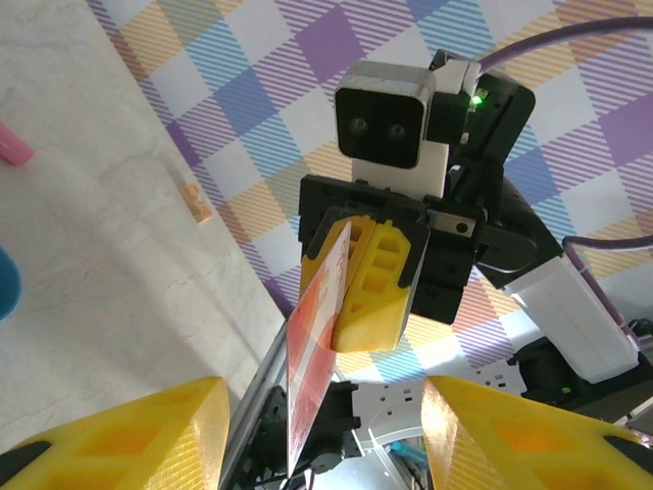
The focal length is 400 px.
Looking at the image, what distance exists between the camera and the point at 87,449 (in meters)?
0.06

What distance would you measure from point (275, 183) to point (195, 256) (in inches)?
9.01

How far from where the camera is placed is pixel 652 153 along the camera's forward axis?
630mm

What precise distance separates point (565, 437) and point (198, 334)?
510mm

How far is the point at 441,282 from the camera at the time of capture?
0.729 ft

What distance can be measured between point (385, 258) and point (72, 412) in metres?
0.33

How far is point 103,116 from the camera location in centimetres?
54.7

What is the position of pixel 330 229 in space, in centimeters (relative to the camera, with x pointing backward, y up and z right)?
(-19.4, 0.8, 0.5)

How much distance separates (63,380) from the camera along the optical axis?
349 mm

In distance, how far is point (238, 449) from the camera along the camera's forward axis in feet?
1.62

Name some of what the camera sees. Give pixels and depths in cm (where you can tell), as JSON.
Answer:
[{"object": "pink stick", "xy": [12, 149]}, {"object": "card", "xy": [314, 357], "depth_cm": 13.8}]

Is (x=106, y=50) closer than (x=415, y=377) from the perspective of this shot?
Yes

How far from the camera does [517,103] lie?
0.25 meters

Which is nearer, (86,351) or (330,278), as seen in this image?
(330,278)

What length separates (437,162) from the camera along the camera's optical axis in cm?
20.1

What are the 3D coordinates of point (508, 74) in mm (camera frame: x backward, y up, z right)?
(-627, 272, 297)

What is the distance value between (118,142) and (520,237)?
519mm

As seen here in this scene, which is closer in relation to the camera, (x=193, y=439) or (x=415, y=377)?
(x=193, y=439)
